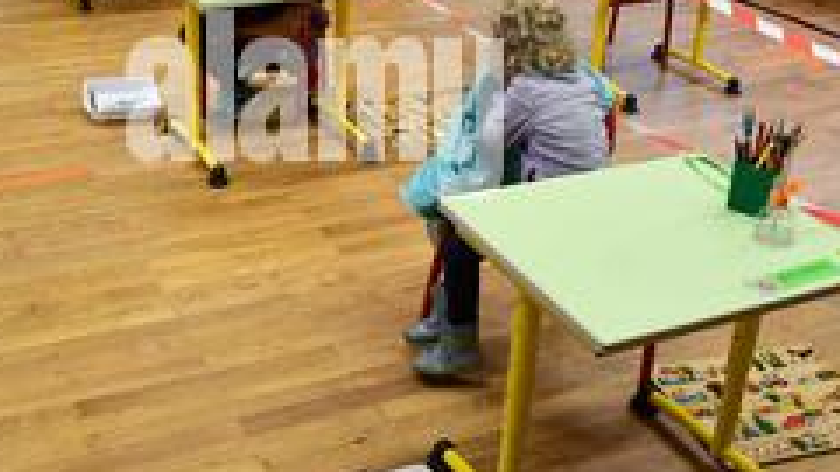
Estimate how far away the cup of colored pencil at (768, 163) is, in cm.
234.2
